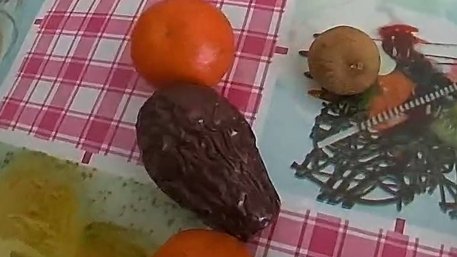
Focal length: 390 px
<question>To move the view from the dark wrinkled avocado over to the small brown fruit @ column 343, row 59, should the frame pan left or right? Return JSON.</question>
<answer>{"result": "right"}</answer>
<question>Which direction, left or right in the image, do you nudge the small brown fruit @ column 343, row 59 to move it farther from the dark wrinkled avocado? Return JSON.</question>
<answer>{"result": "right"}</answer>
